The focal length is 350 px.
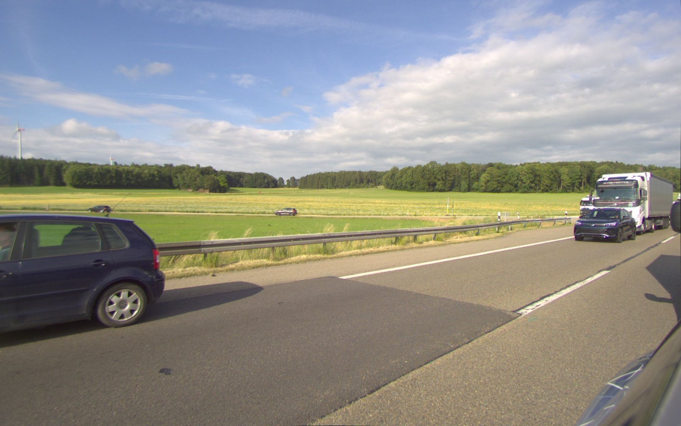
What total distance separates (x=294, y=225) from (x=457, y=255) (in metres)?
35.3

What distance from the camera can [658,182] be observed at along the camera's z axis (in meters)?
24.4

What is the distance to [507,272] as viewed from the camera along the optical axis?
8.34 metres

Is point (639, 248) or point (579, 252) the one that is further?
point (639, 248)

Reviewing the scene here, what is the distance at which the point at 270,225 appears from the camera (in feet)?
150

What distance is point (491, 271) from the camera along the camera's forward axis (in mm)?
8560

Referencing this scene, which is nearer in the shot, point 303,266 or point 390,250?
point 303,266

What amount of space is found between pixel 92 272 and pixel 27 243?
1.23 meters

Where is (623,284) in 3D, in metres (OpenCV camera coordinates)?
(5.79, 1.46, 7.09)

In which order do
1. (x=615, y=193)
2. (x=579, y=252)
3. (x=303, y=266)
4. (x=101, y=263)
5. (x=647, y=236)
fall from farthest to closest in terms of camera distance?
1. (x=615, y=193)
2. (x=647, y=236)
3. (x=579, y=252)
4. (x=303, y=266)
5. (x=101, y=263)

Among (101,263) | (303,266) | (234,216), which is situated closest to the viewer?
(101,263)

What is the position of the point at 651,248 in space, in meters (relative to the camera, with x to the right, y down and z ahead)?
(12.03, 1.46, 13.44)

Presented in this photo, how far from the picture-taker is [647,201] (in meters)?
21.9

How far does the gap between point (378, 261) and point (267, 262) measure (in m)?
3.17

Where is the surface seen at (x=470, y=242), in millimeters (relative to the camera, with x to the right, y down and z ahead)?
(6230, 1494, 16251)

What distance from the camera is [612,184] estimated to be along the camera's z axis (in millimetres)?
22380

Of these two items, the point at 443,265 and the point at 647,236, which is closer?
the point at 443,265

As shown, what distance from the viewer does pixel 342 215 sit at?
67.4 metres

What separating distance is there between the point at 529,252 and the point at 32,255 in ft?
43.7

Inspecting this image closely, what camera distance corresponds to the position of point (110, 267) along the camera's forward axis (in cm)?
448

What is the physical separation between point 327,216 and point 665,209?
151ft

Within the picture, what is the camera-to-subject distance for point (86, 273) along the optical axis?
427 cm

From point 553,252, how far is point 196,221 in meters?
50.6
